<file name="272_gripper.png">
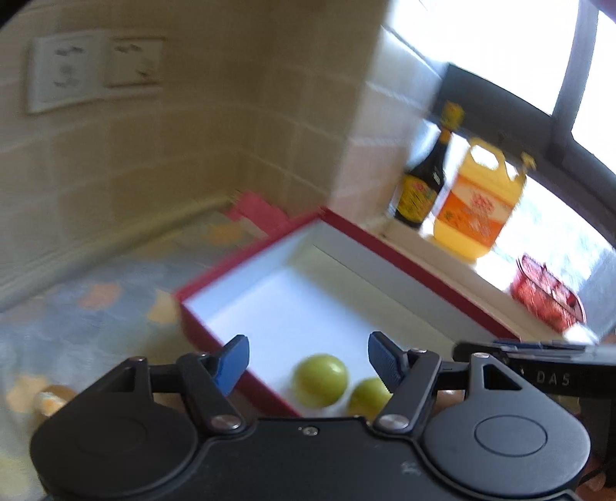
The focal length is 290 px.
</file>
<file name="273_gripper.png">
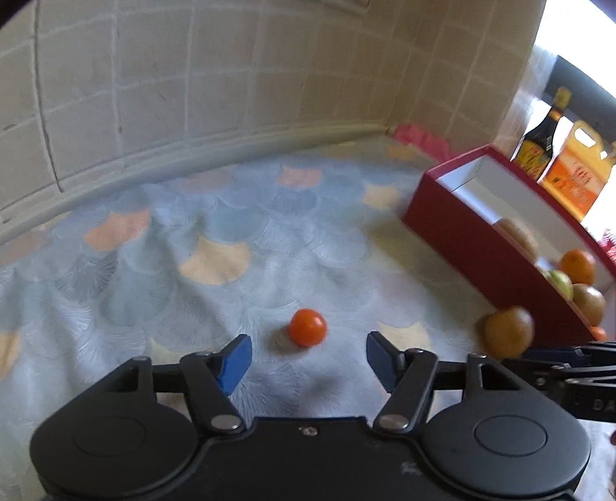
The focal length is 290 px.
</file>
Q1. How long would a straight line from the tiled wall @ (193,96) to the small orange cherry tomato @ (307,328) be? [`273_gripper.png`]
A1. 25.1 centimetres

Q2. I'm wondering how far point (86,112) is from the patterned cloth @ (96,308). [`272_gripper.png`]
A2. 22.4 centimetres

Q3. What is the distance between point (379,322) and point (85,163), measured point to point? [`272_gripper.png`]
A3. 40.4 centimetres

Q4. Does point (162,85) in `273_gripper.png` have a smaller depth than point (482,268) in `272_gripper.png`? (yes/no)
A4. yes

